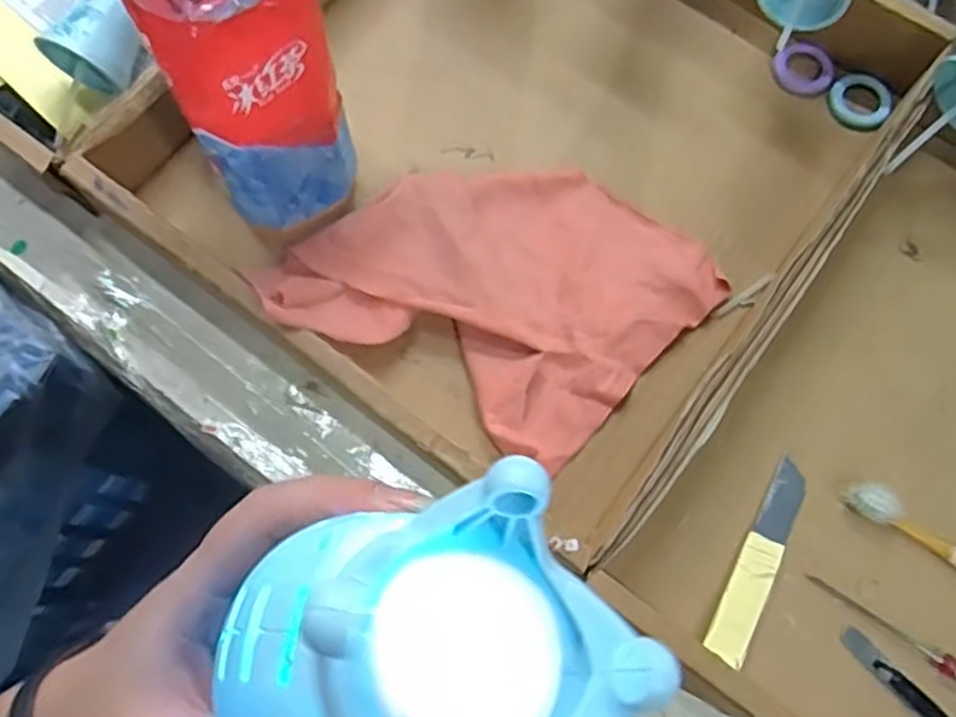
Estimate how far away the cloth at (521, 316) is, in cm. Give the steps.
Endpoints: (250, 279), (727, 295)
Physical span ~ 25.8 cm
Span in the image = sqrt((727 - 250)**2 + (295 - 279)**2) = 477 px
Focal length ~ 780 px
Depth = focal length * physical span / span in the image = 780 * 25.8 / 477 = 42.2 cm
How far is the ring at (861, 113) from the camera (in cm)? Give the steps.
Endpoints: (826, 102), (893, 102)
Physical span ~ 4.2 cm
Span in the image = 893 - 826 = 67 px
Depth = focal length * physical span / span in the image = 780 * 4.2 / 67 = 48.9 cm
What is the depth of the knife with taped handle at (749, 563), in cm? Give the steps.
Endpoints: (796, 467), (719, 659)
Physical span ~ 10.6 cm
Span in the image = sqrt((796 - 719)**2 + (659 - 467)**2) = 207 px
Depth = focal length * physical span / span in the image = 780 * 10.6 / 207 = 39.9 cm
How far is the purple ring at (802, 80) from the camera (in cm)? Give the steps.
Endpoints: (771, 69), (834, 69)
Physical span ~ 4.0 cm
Span in the image = 834 - 771 = 63 px
Depth = focal length * physical span / span in the image = 780 * 4.0 / 63 = 49.5 cm
